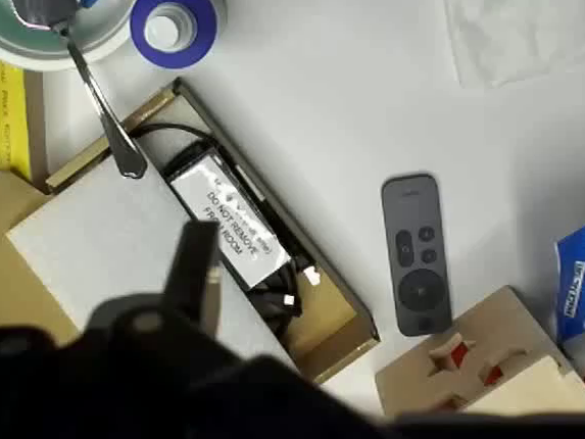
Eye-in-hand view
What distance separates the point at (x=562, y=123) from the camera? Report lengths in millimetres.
599
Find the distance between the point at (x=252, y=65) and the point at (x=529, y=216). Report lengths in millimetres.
259
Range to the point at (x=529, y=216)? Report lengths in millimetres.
623
